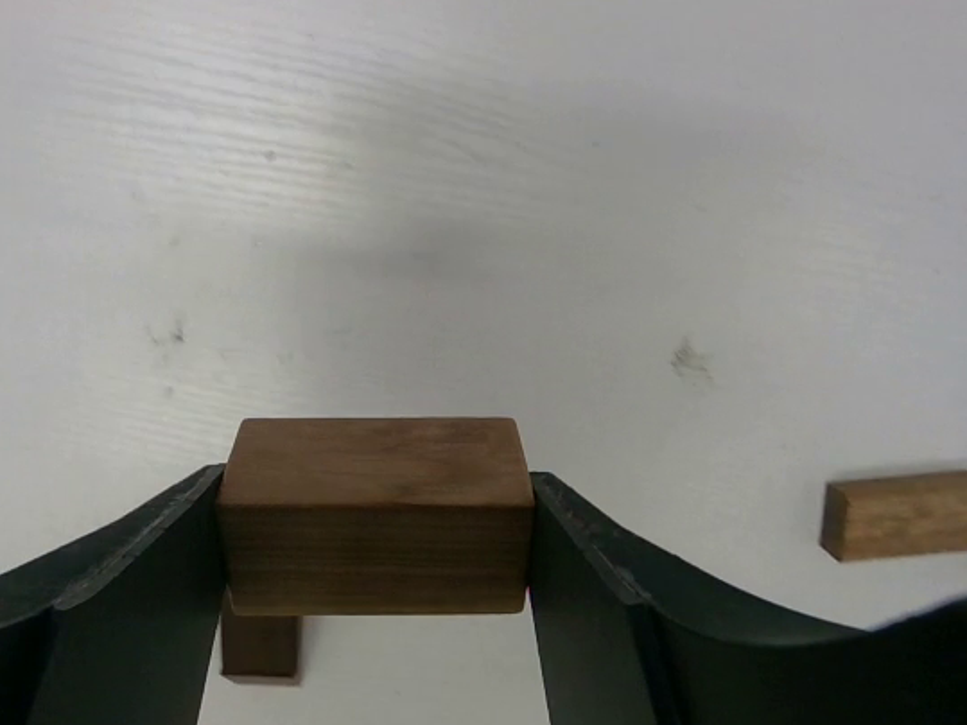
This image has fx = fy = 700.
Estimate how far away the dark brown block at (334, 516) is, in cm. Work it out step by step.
Actual span: about 5.8 cm
Edges: (219, 518), (531, 514)
Apparent span = sqrt((531 - 219)^2 + (518 - 514)^2) = 312 px
Distance = focal length * actual span / apparent span = 700 * 5.8 / 312 = 13.0 cm
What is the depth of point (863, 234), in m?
0.254
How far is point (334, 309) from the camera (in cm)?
25.7
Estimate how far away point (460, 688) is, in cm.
31.3
